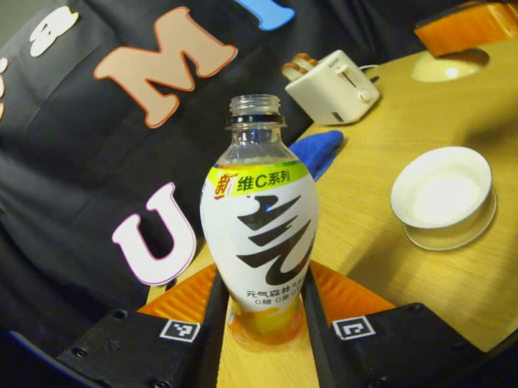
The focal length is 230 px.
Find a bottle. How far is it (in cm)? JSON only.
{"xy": [259, 199], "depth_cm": 8.8}
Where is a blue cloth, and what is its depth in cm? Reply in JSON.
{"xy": [313, 147], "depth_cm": 43.5}
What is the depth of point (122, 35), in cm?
56.9
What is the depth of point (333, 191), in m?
0.33
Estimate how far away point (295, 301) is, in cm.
10.9
